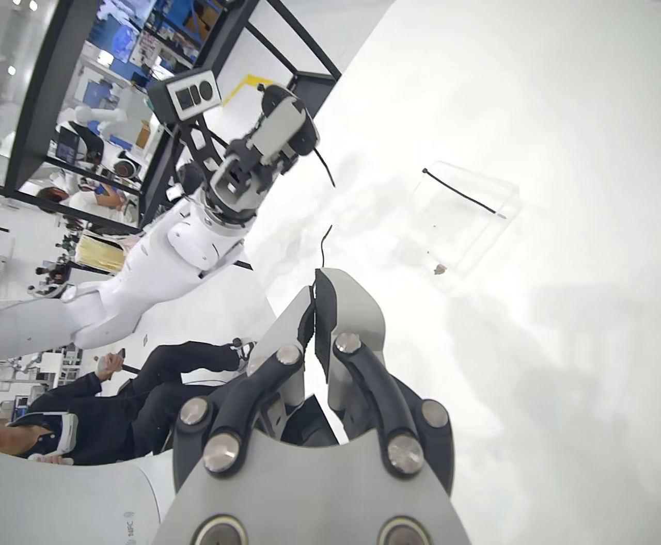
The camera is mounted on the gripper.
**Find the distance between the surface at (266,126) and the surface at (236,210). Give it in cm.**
About 10.9 cm

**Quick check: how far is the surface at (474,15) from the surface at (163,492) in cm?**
About 81.5 cm

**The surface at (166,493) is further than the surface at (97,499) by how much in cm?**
About 5.4 cm

